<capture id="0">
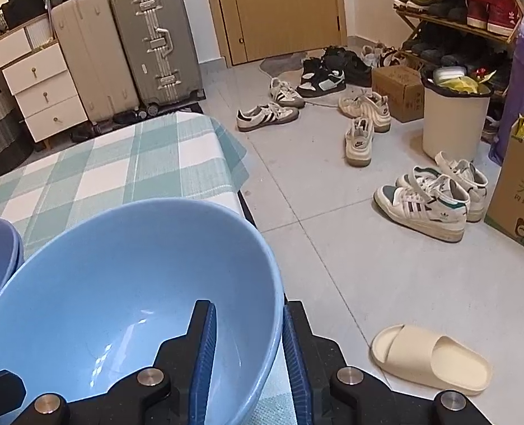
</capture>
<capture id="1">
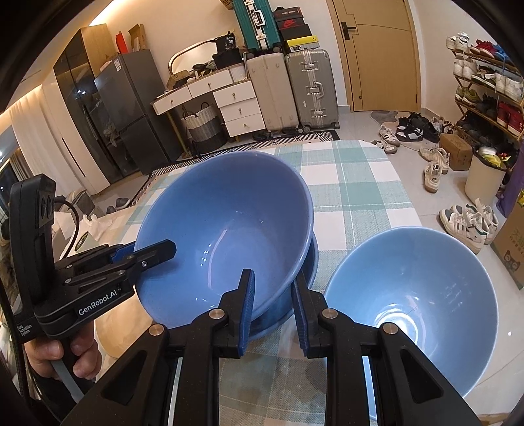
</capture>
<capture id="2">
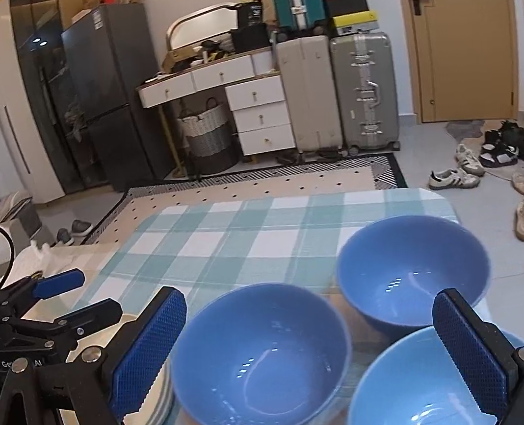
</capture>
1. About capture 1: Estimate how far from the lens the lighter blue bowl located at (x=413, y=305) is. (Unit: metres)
0.19
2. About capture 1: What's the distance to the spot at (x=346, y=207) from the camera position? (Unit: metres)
0.35
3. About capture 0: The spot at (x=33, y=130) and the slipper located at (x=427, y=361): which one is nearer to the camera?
slipper located at (x=427, y=361)
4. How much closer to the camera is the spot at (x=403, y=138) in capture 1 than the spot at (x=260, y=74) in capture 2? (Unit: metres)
0.50
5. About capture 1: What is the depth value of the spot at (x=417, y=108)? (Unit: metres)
1.75
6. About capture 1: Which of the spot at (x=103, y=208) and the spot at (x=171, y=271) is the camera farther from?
spot at (x=103, y=208)
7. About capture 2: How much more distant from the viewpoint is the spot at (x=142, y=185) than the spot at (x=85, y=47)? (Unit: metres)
0.64
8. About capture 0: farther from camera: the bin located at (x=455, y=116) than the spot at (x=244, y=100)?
no
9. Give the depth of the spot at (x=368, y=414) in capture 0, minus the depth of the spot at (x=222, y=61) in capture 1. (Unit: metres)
-1.29
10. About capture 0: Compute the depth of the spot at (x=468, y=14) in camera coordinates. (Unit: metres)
1.09
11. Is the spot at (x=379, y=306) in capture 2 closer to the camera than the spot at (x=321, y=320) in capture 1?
no
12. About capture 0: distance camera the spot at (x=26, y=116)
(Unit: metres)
1.65
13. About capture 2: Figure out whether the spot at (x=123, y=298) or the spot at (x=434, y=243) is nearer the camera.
spot at (x=434, y=243)
